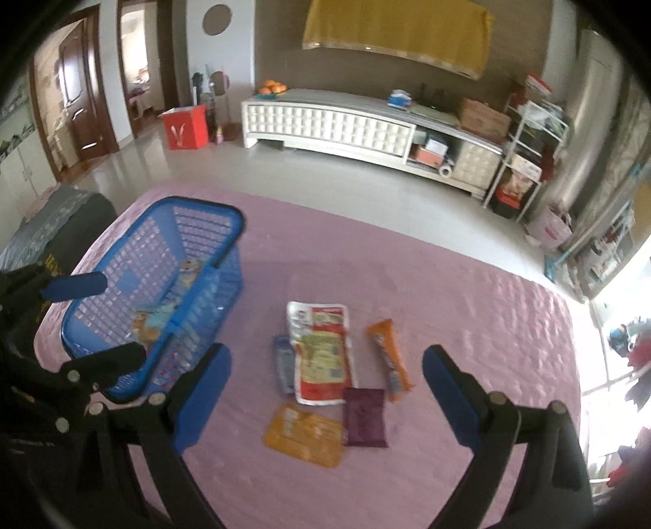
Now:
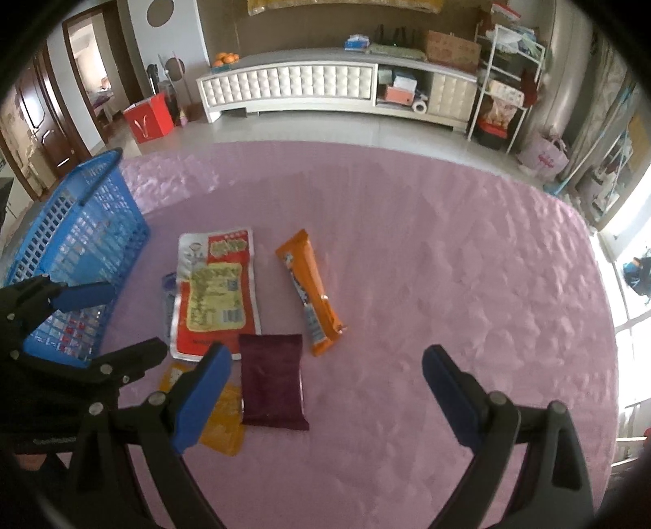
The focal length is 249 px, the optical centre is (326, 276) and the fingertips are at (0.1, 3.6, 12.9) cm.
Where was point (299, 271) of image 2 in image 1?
[389, 348]
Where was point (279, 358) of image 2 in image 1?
[370, 404]
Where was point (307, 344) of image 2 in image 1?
[388, 395]
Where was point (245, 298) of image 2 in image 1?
[344, 361]
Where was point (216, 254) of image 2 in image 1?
[318, 323]
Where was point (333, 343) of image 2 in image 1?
[405, 395]
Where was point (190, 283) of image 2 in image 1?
[301, 345]
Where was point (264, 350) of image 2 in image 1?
[361, 399]
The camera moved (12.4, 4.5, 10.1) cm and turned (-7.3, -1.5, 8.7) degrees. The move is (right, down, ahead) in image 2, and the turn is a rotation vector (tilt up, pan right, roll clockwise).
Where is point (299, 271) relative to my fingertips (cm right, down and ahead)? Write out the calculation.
In image 1: (389, 348)
Lens distortion: small
Without the rotation = (389, 348) rotated by (7.3, 1.5, -8.7) degrees = (402, 305)
Parallax in x = 402 − 299 = 103 px
Pixels from centre = 402 − 326 = 76 px
Depth = (focal length × move right − pixels from centre × move ahead) / parallax = (249 × 12.4 − 76 × 10.1) / 103 = (3087.6 − 767.6) / 103 = 2320 / 103 = 22.5 cm
Right of the camera = (x − centre x) × depth / focal length = (299 − 326) × 22.5 / 249 = -2.4 cm
Down from the camera = (y − centre y) × depth / focal length = (271 − 276) × 22.5 / 249 = -0.5 cm
From the fingertips = (right, down, depth) − fingertips = (-2.4, -0.5, 22.5) − (0.1, 3.6, 12.9) = (-2.5, -4.1, 9.6) cm
Would closing now pinch that exact spot? no
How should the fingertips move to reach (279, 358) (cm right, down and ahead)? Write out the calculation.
In image 1: (370, 404)
Lens distortion: too large to triangulate
Depth ≈ 19.3 cm
Right of the camera ≈ -3.9 cm
Down from the camera ≈ 6.7 cm
From the fingertips = (right, down, depth) − fingertips = (-3.9, 6.7, 19.3) − (0.1, 3.6, 12.9) = (-4.0, 3.1, 6.4) cm
Would closing now pinch that exact spot? no
